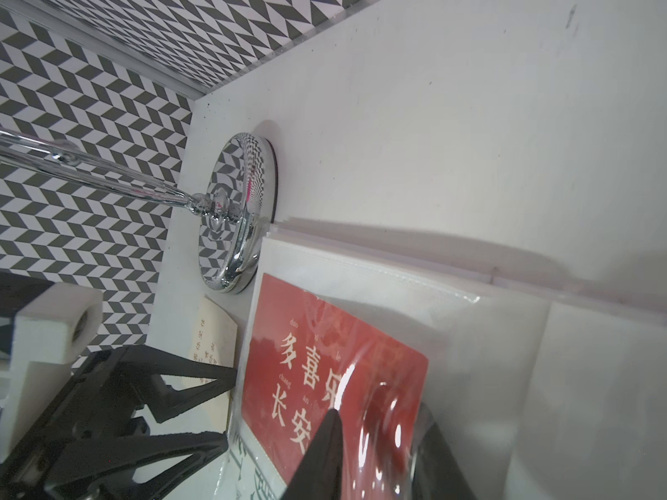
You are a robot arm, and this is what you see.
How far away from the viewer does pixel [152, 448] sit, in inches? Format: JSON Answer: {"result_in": 7.0}
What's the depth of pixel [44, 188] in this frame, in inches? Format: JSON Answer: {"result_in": 21.2}
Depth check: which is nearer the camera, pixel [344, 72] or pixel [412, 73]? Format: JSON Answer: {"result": "pixel [412, 73]"}
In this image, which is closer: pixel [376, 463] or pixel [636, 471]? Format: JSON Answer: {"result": "pixel [636, 471]"}
